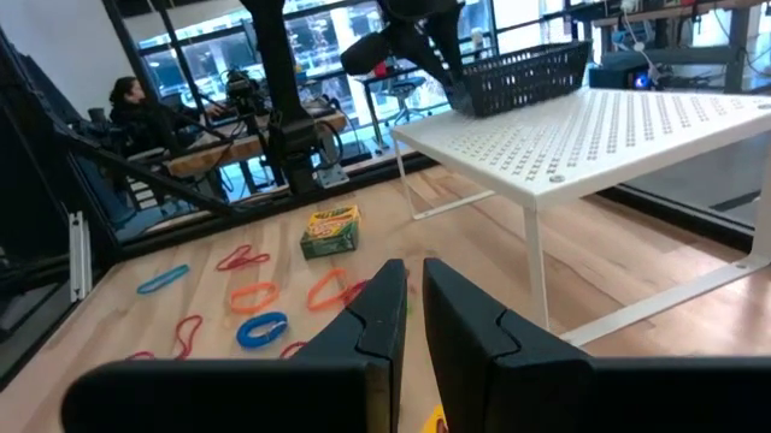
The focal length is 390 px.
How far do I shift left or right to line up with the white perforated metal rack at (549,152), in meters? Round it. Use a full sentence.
Laterally, the white perforated metal rack at (549,152) lies away from the gripper tips by 0.11 meters right.

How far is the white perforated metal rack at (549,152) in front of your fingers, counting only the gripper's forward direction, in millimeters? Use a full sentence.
Depth-wise, along the approach, the white perforated metal rack at (549,152) lies in front of the fingers by 195 millimeters.

